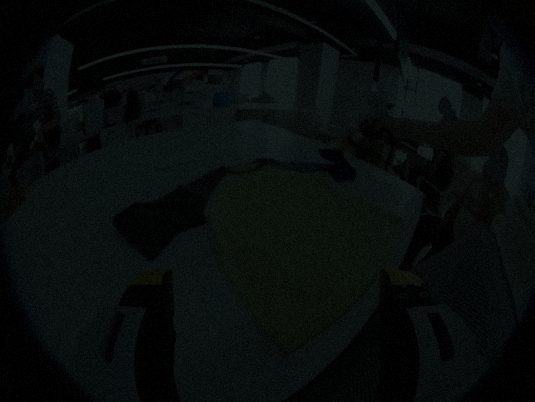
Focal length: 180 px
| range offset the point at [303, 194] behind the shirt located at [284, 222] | 0.08 metres |
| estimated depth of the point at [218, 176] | 0.42 metres |
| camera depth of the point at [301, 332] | 0.15 metres |
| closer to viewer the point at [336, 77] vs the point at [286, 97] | the point at [336, 77] |
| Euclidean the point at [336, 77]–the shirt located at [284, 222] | 5.02 metres |
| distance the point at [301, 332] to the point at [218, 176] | 0.37 metres |
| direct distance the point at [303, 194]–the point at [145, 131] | 4.89 metres |
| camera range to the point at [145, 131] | 3.45 metres |
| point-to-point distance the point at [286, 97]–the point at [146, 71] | 4.94 metres |
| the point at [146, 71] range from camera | 3.61 metres |
